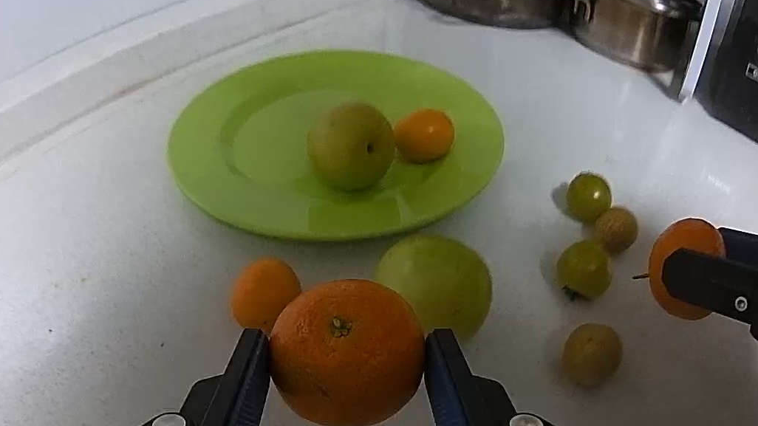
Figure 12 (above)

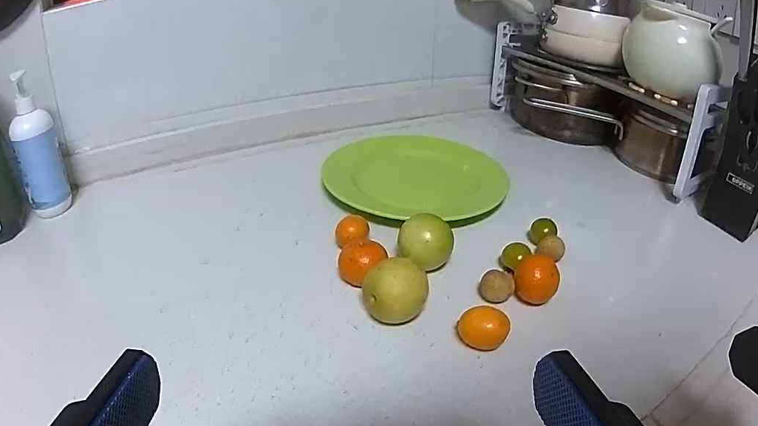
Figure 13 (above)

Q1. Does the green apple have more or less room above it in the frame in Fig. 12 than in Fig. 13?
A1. less

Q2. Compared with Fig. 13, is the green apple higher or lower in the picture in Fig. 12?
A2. higher

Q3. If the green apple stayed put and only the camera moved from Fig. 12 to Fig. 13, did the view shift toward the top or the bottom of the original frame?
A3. the top

